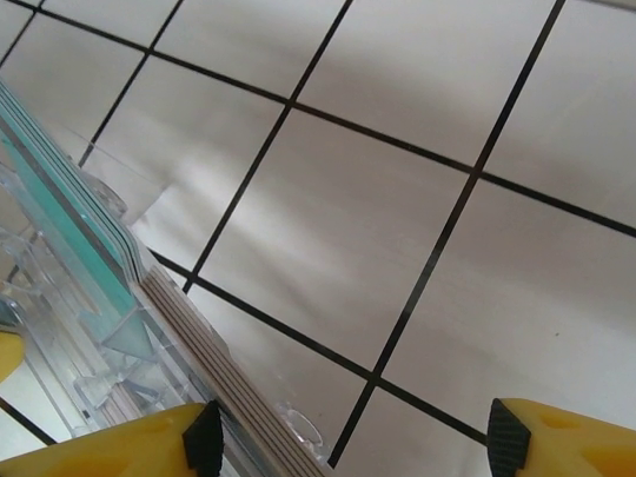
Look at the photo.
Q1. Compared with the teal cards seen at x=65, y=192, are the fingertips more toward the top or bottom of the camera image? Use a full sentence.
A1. The fingertips are closer to the bottom edge than the teal cards seen at x=65, y=192.

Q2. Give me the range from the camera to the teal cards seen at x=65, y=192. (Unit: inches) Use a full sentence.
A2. By my estimate, the teal cards seen at x=65, y=192 are 4.5 inches from the camera.

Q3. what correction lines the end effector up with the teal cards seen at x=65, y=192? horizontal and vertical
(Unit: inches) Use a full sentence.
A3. For a straight-on approach to the teal cards seen at x=65, y=192, shift the end effector 2.8 inches to the left and 1.4 inches up.

